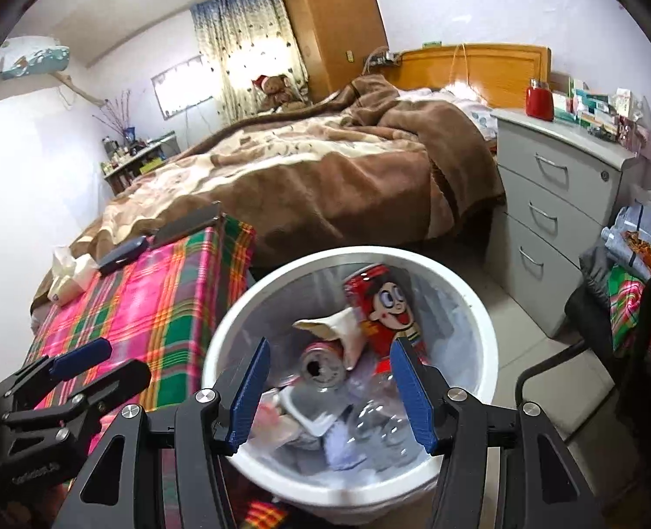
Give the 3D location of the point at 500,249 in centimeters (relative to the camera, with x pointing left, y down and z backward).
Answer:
(-55.0, -5.3, -71.7)

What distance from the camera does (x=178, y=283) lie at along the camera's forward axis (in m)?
0.324

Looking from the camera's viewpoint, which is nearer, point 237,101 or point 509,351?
point 509,351

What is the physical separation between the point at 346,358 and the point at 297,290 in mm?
92

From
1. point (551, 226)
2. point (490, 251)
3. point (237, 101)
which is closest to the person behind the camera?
point (551, 226)

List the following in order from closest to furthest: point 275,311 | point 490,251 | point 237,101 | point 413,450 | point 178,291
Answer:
point 413,450, point 275,311, point 178,291, point 490,251, point 237,101

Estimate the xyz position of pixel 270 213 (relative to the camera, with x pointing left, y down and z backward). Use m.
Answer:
(0.132, -0.123, -0.627)

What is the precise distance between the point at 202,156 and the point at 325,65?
112.5 cm

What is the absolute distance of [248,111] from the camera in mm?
2198

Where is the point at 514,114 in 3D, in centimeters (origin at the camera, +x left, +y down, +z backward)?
(-47.4, -38.9, -47.2)

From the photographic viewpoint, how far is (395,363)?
10.6cm

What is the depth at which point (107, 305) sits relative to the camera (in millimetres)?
336

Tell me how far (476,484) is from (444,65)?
1520 mm

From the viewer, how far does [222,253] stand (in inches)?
16.58

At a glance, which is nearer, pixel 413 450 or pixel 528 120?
pixel 413 450

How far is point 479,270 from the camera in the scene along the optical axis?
2.779 ft

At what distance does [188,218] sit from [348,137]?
0.612m

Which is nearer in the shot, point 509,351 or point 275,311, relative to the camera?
point 275,311

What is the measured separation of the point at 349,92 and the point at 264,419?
1.601 metres

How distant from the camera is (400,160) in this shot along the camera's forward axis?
25.28 inches

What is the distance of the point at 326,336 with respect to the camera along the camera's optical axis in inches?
9.92

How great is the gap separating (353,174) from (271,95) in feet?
6.817

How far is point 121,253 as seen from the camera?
416mm
